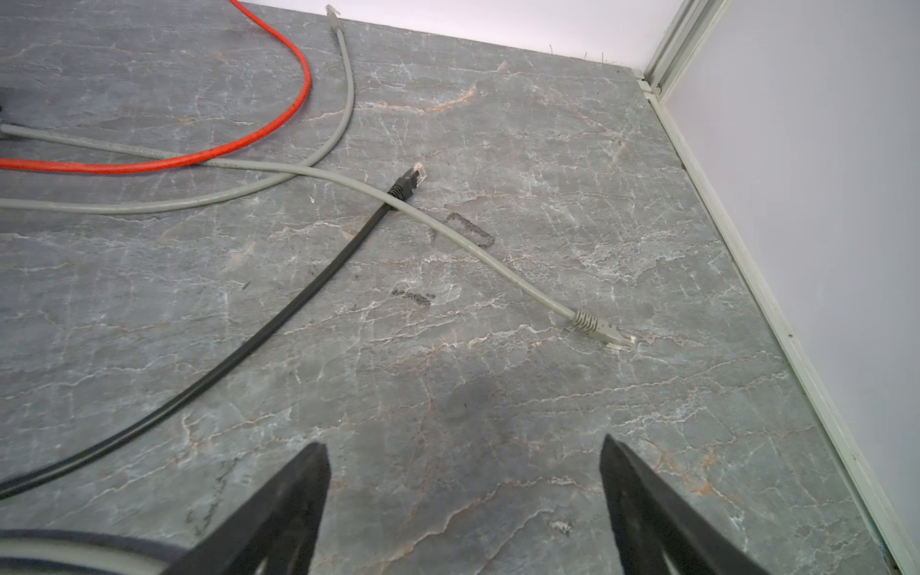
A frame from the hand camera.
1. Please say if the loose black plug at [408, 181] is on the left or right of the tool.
Left, I think.
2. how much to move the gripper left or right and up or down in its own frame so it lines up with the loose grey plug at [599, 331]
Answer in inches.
In the gripper frame, pointing the fingers straight at the loose grey plug at [599, 331] calls for a shift of 3.5 in to the right and 1.4 in down.
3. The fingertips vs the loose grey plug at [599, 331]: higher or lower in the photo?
The fingertips are lower in the photo.
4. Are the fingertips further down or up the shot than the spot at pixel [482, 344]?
In the shot, the fingertips appear further down.
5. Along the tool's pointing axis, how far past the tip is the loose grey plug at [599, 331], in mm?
The loose grey plug at [599, 331] is 108 mm ahead.
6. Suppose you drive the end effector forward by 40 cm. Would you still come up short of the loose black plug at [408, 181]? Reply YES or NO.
NO.
